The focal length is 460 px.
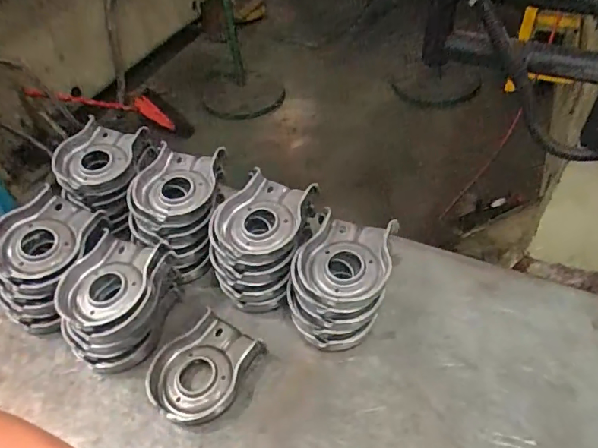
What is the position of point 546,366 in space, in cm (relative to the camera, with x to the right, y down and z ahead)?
(27.9, 16.0, 51.5)

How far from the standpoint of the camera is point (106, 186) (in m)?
0.633

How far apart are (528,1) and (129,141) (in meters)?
0.529

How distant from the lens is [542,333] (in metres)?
0.543

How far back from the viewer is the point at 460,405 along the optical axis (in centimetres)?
49.0

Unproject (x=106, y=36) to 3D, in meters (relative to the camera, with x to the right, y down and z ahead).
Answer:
(-0.945, -0.924, 2.271)

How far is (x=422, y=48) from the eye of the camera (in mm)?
2429

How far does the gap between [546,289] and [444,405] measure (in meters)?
0.218

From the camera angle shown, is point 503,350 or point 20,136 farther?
point 20,136

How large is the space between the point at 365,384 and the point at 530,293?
0.820ft

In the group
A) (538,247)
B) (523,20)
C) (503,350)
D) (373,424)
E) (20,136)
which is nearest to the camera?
(523,20)

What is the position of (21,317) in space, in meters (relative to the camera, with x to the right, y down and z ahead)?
(-0.342, 0.115, 0.571)

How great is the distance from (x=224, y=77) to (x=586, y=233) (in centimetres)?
218.1

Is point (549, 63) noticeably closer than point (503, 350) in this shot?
Yes

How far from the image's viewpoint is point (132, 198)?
574 mm

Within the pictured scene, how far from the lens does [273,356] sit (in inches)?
21.33

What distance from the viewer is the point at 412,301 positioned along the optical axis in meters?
0.580

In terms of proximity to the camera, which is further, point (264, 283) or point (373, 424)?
point (264, 283)

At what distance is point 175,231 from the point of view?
1.896 feet

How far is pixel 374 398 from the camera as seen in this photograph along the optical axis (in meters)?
0.500

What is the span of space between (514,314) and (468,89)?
2.100 meters

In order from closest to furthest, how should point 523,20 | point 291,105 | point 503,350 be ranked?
point 523,20 < point 503,350 < point 291,105

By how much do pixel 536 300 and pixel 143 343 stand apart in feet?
1.589
